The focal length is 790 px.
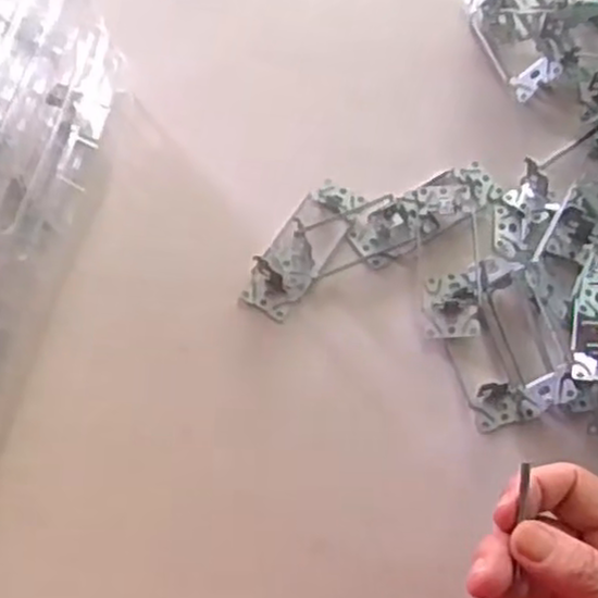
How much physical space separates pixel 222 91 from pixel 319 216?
13.0 cm

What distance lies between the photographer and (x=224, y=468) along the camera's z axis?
444mm

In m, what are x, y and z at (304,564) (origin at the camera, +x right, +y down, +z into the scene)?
(0.003, 0.145, 0.418)

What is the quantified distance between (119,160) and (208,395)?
186mm

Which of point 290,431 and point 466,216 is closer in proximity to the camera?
point 290,431

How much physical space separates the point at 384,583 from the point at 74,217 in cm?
30.4

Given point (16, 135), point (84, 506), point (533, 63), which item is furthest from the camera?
point (533, 63)

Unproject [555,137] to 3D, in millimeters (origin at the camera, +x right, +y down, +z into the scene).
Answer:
(175, -107, 564)

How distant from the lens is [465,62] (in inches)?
23.38

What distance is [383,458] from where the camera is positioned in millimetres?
440

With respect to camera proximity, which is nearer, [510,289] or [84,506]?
[84,506]

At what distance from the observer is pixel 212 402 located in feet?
1.525

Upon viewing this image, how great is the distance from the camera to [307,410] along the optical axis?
45.9 centimetres

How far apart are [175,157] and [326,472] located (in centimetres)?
24.9

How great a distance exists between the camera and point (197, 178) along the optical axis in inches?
21.69

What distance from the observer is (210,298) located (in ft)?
1.653

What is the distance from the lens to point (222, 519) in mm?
433

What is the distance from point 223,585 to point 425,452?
5.32 inches

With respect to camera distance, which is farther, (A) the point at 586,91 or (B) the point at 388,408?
(A) the point at 586,91

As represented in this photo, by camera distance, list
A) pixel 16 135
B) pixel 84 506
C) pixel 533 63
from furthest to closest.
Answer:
pixel 533 63
pixel 16 135
pixel 84 506

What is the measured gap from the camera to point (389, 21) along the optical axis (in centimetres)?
61.8

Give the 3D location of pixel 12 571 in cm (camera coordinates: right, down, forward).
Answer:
(-15.9, 15.2, 42.3)

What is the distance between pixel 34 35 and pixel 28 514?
27.7 centimetres
